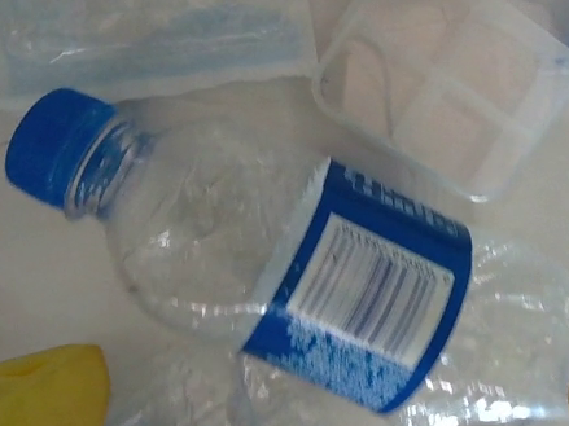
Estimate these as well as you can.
Seen from the reverse side of a transparent slide of this photo, which side of the bottle at column 263, row 247 is the blue cap at column 56, row 134 on: left or right? Answer: Right
Camera's view: is rightward or leftward the way to push the blue cap at column 56, row 134 so it ends up touching the bottle at column 263, row 247? Answer: Rightward
